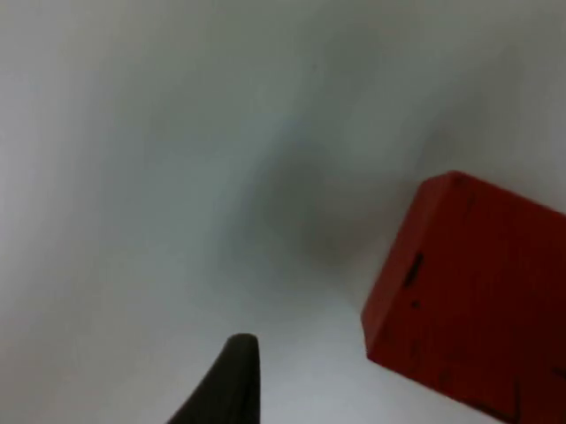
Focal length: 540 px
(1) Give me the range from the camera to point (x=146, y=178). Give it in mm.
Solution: 185 millimeters.
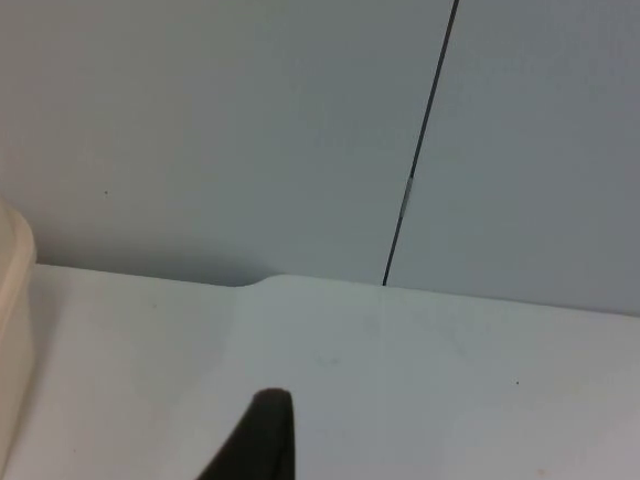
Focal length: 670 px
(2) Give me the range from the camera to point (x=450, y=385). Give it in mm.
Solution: 638 millimeters.
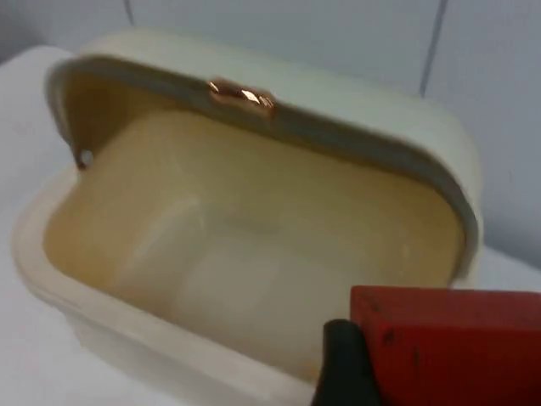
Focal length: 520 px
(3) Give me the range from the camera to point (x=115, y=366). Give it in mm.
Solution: 477 millimeters.
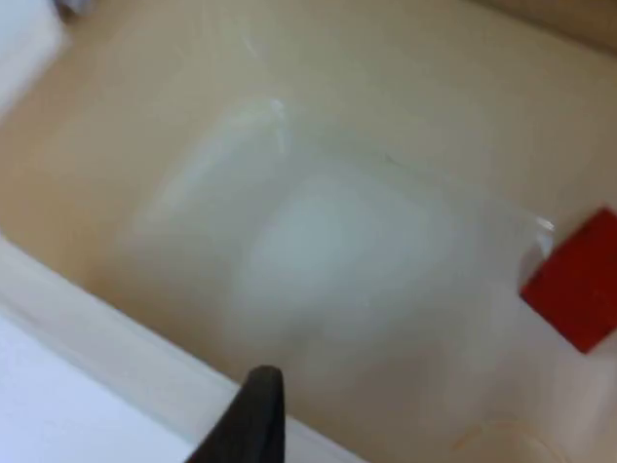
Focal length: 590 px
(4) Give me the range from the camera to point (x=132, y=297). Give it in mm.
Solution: 357 millimeters.
